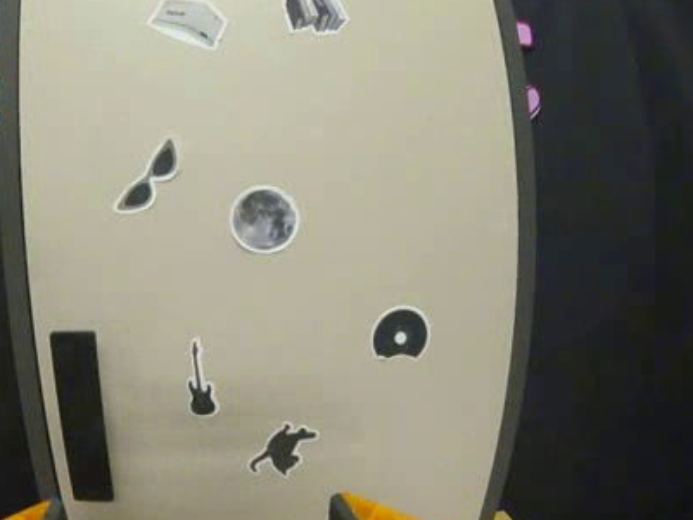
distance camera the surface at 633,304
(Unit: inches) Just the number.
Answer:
44.4
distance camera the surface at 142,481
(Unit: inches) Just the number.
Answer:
14.0
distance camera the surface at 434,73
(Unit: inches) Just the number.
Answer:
15.1
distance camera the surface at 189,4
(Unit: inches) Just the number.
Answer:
13.2
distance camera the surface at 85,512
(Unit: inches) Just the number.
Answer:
13.6
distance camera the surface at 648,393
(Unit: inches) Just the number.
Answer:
44.5
